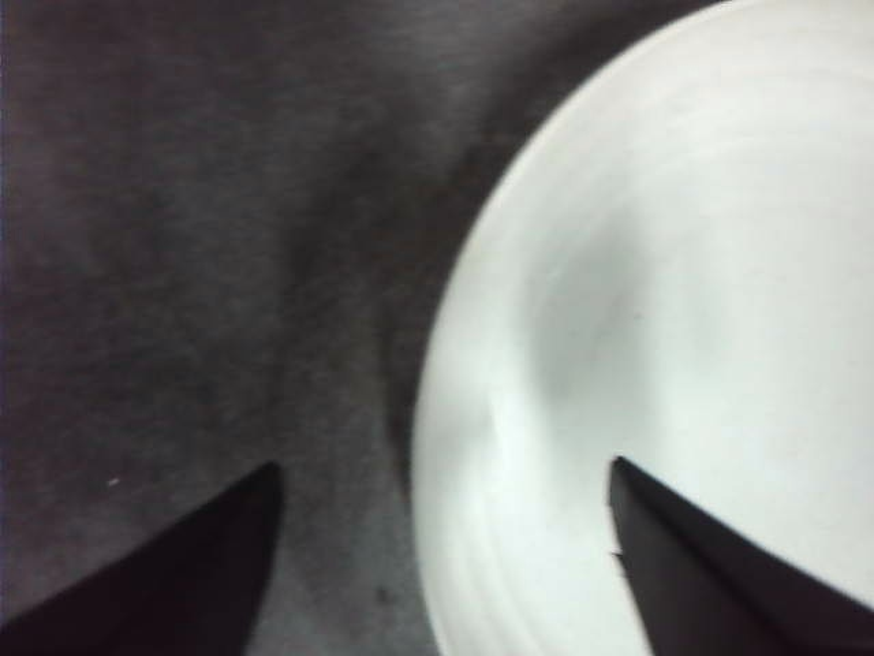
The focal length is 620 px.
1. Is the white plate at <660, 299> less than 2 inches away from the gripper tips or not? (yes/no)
no
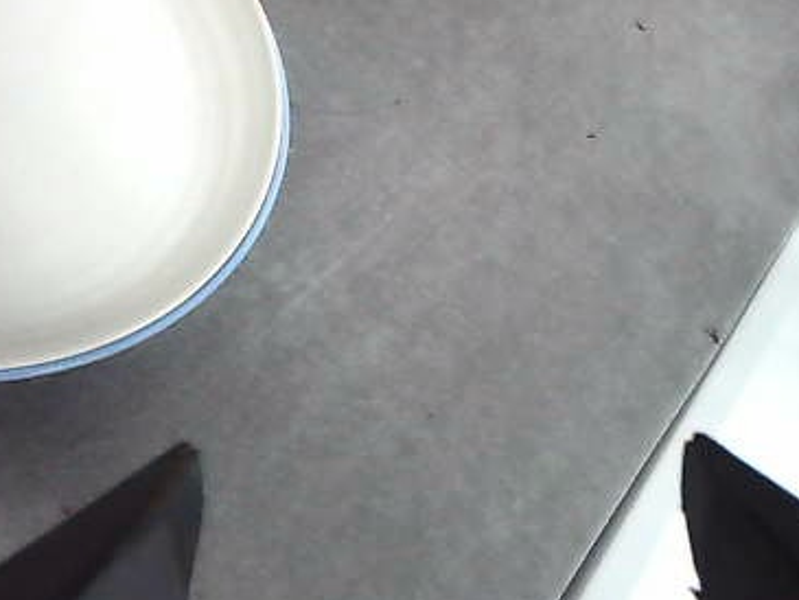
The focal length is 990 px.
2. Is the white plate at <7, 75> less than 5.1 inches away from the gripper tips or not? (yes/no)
no
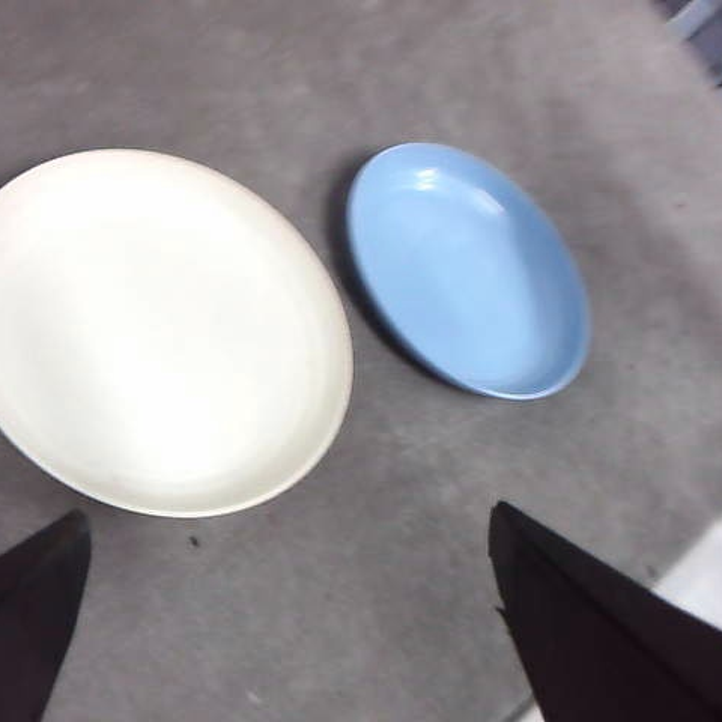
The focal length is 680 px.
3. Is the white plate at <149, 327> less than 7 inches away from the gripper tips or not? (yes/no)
no
